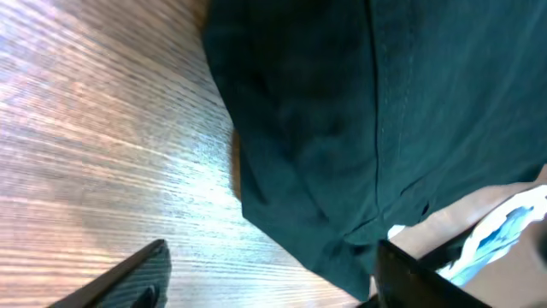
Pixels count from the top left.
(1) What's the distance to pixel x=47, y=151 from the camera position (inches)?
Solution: about 3.5 inches
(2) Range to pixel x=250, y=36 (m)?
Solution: about 0.087 metres
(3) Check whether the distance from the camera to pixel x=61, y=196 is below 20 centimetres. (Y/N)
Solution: Y
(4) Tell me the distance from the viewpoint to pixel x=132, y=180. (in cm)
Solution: about 11.0 centimetres
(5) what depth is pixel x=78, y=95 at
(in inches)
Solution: about 3.2 inches
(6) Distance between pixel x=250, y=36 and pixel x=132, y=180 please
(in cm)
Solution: about 7.2 centimetres
